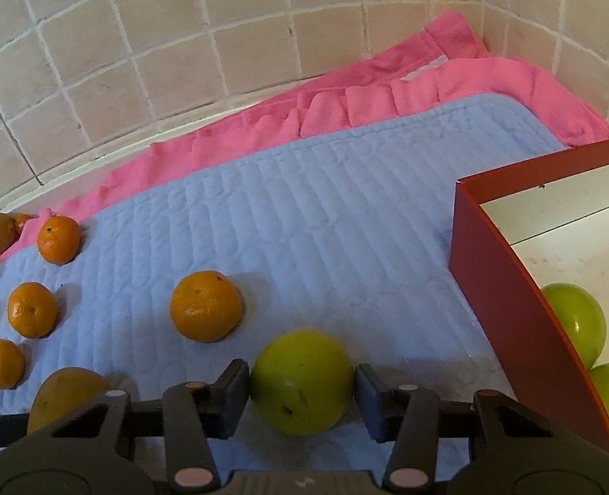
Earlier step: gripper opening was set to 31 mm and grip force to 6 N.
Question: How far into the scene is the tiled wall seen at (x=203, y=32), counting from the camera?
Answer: Its depth is about 0.288 m.

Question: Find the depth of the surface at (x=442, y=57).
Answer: The camera is 0.335 m from the surface at (x=442, y=57).

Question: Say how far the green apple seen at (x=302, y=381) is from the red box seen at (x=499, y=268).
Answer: Just about 0.099 m.

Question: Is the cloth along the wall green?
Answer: No, the cloth along the wall is pink.

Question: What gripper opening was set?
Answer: The gripper opening was set to 31 mm.

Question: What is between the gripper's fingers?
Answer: A round green fruit, like an apple

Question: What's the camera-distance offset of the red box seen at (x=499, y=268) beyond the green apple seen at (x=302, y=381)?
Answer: Close to 0.026 m.

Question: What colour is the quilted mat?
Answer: Light blue

